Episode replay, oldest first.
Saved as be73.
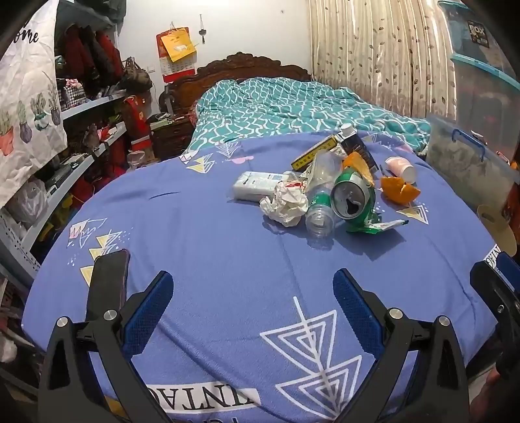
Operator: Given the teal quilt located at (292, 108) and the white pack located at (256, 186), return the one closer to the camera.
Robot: The white pack
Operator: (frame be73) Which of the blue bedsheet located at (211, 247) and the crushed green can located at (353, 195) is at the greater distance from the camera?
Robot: The blue bedsheet
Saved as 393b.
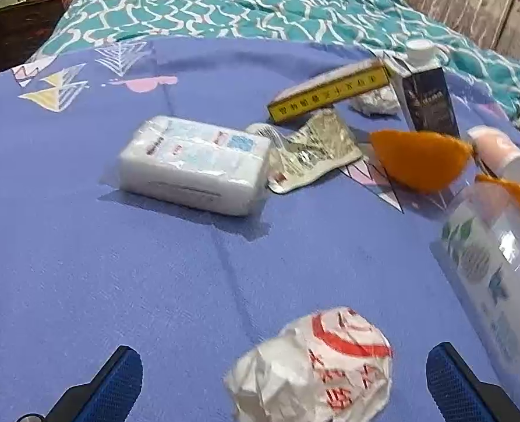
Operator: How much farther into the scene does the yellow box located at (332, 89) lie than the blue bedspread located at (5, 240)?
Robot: Roughly 135 mm
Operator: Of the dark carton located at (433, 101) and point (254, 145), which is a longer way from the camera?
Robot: The dark carton located at (433, 101)
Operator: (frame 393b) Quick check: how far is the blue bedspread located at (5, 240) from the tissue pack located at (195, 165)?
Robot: Roughly 136 mm
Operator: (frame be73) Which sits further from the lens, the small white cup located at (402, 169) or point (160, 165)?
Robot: Point (160, 165)
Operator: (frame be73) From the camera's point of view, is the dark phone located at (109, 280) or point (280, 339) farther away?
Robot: The dark phone located at (109, 280)
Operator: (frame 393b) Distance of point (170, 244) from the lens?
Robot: Roughly 213 mm
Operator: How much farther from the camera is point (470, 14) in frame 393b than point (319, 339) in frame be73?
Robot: 1026 mm
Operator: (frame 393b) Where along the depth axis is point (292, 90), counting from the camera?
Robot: Roughly 352 mm
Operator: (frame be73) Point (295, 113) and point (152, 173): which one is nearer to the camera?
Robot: Point (152, 173)
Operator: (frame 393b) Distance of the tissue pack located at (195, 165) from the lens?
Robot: Roughly 221 mm
